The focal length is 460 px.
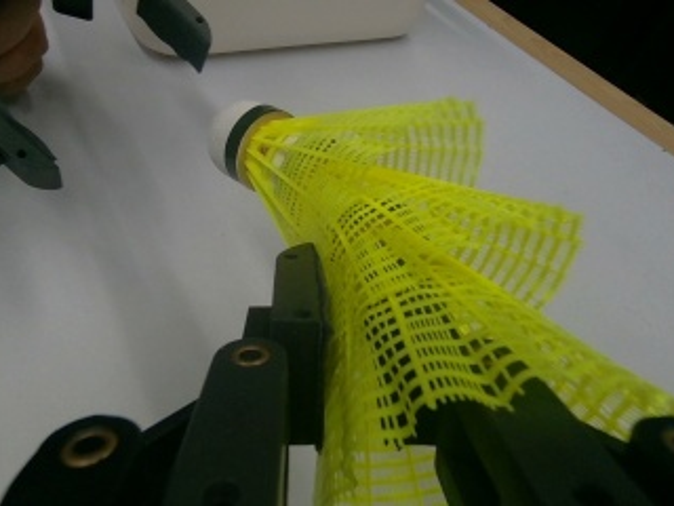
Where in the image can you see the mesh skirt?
(449,294)

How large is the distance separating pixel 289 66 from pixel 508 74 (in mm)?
194

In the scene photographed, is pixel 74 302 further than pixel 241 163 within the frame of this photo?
Yes

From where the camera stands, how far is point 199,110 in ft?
0.929

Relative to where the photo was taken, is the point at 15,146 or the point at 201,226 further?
the point at 201,226

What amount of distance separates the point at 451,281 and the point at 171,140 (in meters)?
0.228

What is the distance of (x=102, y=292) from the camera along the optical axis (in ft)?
0.630

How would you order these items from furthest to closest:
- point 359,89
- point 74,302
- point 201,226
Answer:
1. point 359,89
2. point 201,226
3. point 74,302

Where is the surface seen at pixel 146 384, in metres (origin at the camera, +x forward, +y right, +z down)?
(0.173, -0.074, 0.051)

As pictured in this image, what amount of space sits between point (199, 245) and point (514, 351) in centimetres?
17.7

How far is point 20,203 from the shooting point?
0.688ft

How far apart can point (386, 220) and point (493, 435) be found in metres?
0.044

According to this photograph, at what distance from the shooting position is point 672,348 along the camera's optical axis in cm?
24.5

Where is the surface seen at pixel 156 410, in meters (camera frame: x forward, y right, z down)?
(0.168, -0.068, 0.059)

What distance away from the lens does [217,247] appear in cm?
22.1

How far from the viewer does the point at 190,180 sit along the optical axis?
0.245 meters

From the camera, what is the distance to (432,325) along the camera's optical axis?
0.073 metres

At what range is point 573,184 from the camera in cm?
31.9
